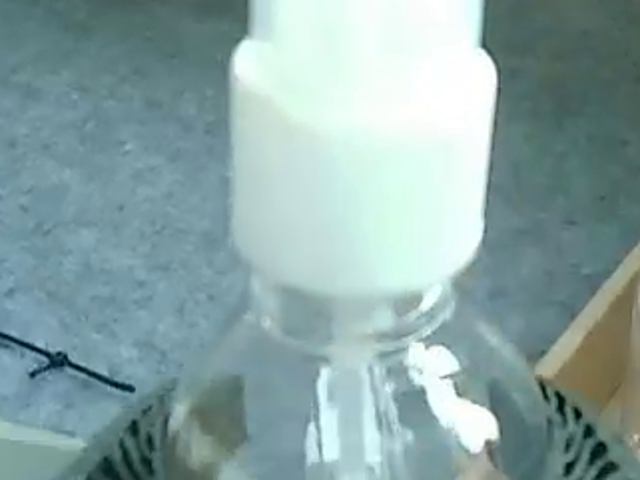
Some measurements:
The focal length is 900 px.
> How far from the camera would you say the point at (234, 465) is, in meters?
approximately 0.100 meters
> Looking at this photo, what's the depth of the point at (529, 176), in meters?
approximately 0.348 meters
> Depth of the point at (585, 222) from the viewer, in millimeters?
approximately 323 millimeters
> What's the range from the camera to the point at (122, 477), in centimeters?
approximately 10.2 centimeters
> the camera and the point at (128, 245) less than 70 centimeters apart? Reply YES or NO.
YES
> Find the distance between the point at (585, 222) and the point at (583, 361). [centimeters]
approximately 9.7 centimeters
